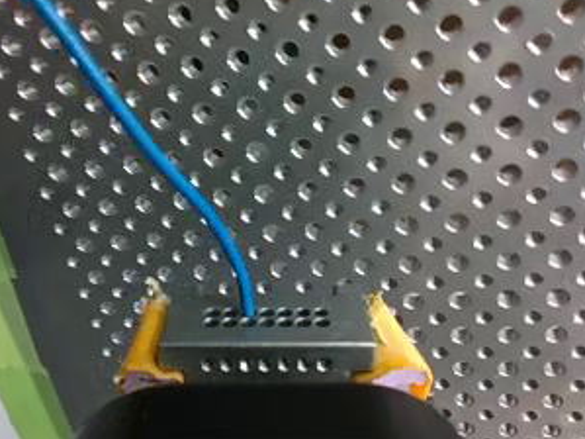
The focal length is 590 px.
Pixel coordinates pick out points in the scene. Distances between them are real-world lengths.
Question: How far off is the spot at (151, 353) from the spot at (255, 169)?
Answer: About 0.15 meters

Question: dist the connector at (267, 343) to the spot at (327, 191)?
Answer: About 0.15 meters

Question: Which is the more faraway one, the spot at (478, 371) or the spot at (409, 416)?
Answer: The spot at (478, 371)

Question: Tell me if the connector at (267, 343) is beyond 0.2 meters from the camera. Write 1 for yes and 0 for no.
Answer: 0

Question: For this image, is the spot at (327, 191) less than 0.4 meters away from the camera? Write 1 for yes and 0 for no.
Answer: 1

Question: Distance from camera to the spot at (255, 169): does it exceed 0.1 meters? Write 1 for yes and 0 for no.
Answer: 1

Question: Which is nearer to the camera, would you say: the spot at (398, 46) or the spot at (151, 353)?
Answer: The spot at (151, 353)

